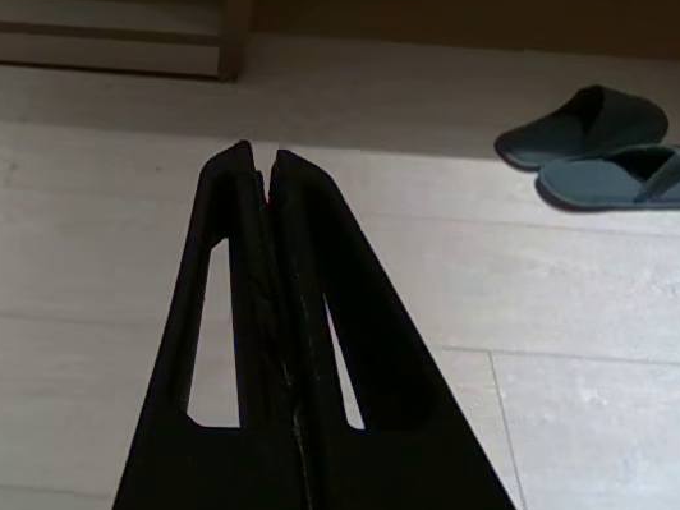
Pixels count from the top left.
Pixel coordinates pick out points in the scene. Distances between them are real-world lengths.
The direct distance between point <527, 0> and point <91, 54> works out to 75.3 cm.
Comparing how far point <616, 381> and point <527, 0> are from the camera, the nearer is point <616, 381>.
Ranking point <602, 362> and point <500, 58> by depth, the farther comes out as point <500, 58>.
